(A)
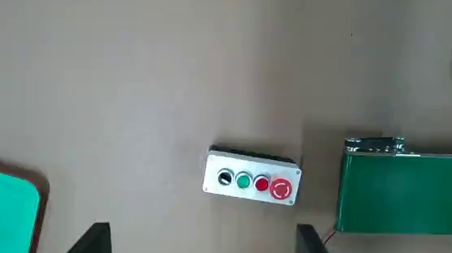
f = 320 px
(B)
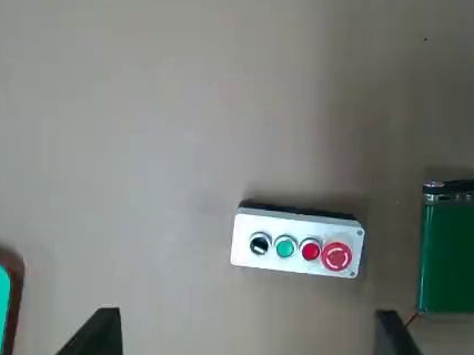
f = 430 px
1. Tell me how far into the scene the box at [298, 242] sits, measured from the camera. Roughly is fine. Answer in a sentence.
That's 56 centimeters.
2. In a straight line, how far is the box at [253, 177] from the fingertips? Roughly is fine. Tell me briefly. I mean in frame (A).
About 41 centimeters.
